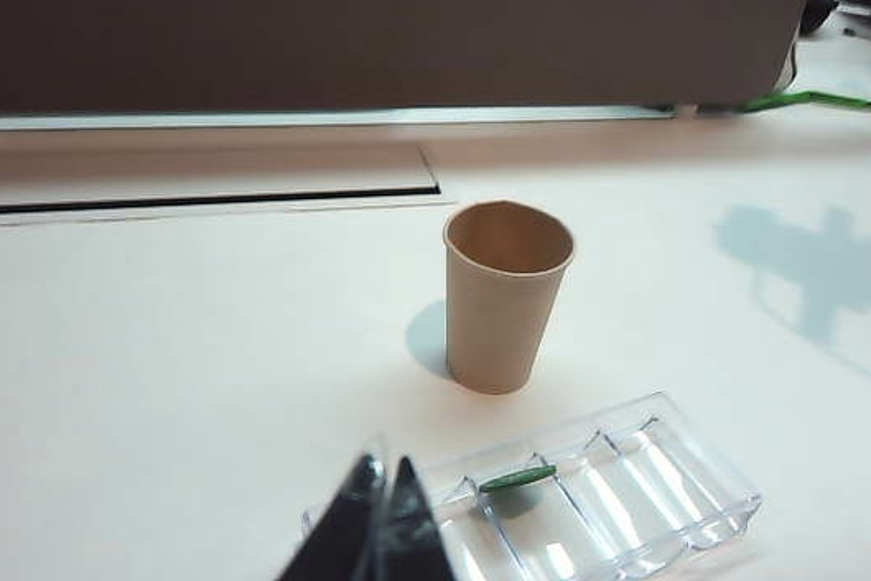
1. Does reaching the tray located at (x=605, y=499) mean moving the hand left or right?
right
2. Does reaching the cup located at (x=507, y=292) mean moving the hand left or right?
right
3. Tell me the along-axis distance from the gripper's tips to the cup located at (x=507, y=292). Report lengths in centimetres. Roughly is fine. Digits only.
24
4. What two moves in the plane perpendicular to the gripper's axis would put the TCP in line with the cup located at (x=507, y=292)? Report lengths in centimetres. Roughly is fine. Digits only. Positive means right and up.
3, -15
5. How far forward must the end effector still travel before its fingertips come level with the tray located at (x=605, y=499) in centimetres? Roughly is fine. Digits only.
19
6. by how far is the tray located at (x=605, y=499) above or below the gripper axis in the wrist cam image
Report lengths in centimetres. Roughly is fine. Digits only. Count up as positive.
-24
